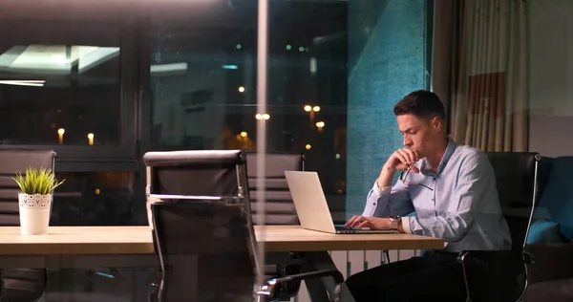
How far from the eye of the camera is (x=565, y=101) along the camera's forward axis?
3.53 m

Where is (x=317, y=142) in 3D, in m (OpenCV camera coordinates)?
(0.18, -0.05, 4.32)

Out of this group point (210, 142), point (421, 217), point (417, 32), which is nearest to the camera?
point (421, 217)

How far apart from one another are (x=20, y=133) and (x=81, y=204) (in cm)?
65

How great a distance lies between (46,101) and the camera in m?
5.26

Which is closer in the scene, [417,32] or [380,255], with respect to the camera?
[380,255]

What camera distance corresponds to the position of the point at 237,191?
8.16 feet

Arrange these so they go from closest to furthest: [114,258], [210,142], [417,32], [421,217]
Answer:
[114,258] < [421,217] < [417,32] < [210,142]

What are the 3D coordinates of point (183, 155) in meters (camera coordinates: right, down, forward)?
(-0.35, 0.01, 2.52)

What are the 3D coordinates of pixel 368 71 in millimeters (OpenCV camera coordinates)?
(489, -477, 4371)

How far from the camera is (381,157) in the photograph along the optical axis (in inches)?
165

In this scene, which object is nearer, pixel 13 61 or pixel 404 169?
pixel 404 169

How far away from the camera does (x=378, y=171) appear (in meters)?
4.22

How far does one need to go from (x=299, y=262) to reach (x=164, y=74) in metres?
2.72

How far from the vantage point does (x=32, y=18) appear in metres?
5.26

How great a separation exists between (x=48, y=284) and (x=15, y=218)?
14.4 inches

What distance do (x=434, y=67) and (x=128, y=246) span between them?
6.76 feet

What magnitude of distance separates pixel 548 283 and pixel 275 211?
4.58 ft

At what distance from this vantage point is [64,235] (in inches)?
115

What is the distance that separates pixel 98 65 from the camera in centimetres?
532

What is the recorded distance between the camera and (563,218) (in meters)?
3.50

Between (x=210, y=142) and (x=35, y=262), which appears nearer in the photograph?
(x=35, y=262)

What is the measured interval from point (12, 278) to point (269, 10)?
231cm
